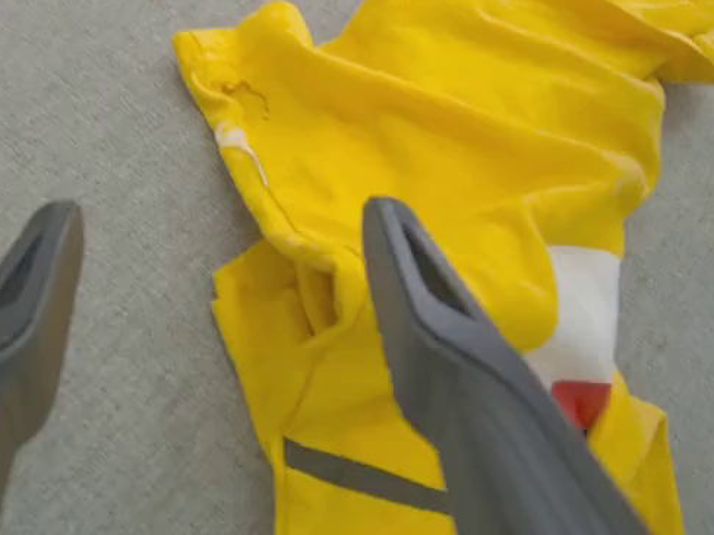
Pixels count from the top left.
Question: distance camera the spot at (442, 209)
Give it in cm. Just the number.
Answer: 21.2

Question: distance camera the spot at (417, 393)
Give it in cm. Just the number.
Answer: 8.7

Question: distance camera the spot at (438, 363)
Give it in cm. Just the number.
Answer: 8.4

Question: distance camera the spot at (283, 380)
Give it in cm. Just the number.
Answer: 18.1

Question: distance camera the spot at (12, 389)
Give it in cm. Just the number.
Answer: 7.6

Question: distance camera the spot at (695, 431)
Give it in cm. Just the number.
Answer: 25.7

